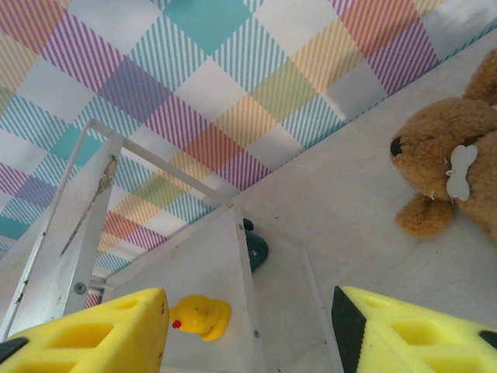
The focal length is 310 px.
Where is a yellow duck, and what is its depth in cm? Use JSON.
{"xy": [204, 316], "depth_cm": 29.3}
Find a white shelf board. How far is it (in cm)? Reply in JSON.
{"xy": [207, 264], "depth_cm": 38.2}
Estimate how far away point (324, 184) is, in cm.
52.7
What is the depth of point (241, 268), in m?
0.339
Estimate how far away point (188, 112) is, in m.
0.533
